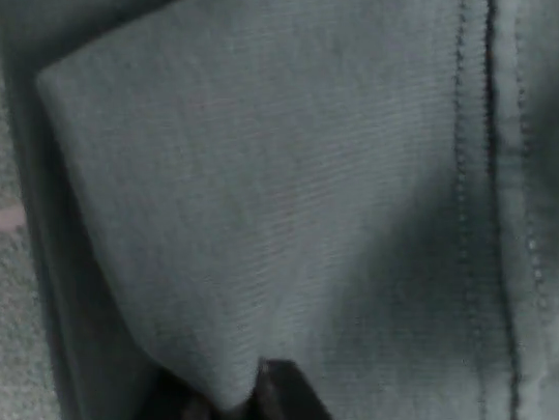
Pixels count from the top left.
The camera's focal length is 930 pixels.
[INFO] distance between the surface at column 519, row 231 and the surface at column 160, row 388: 5.0 cm
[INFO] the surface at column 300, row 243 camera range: 11.3 cm
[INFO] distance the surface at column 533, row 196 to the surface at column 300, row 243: 3.2 cm
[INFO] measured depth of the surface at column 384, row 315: 12.4 cm
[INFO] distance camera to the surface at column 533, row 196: 12.3 cm
